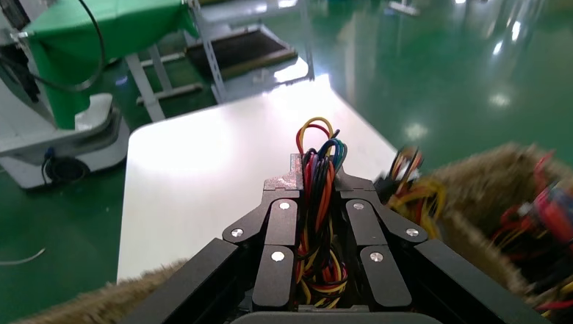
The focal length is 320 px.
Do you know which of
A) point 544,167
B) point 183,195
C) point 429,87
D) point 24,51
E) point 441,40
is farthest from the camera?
point 441,40

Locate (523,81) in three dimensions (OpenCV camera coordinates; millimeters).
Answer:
(1624, -554, 2134)

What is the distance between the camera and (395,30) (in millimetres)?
3163

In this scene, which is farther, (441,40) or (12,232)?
(441,40)

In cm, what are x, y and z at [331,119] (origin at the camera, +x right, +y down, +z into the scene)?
(11.7, -11.0, 82.5)

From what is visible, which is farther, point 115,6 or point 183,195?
point 115,6

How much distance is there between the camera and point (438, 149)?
174.9 centimetres

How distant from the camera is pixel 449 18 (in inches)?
125.69

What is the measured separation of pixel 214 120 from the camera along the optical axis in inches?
35.42

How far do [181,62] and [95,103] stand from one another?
4.444 feet

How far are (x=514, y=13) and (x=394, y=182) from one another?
3.823 meters

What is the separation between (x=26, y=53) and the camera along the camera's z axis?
1241 millimetres

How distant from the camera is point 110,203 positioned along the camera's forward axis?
169.7 centimetres

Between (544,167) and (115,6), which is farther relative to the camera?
(115,6)

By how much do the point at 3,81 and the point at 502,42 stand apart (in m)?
3.343

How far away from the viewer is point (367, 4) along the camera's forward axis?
3.958m

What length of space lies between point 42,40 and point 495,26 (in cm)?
339.4

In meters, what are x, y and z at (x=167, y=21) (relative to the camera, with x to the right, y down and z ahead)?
(-0.464, -0.546, 1.248)

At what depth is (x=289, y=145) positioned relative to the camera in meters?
0.765

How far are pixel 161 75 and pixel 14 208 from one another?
122.0cm

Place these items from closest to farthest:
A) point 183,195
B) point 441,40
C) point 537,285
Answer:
point 537,285
point 183,195
point 441,40

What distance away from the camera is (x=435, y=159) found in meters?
1.694

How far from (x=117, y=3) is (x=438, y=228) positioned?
1513mm
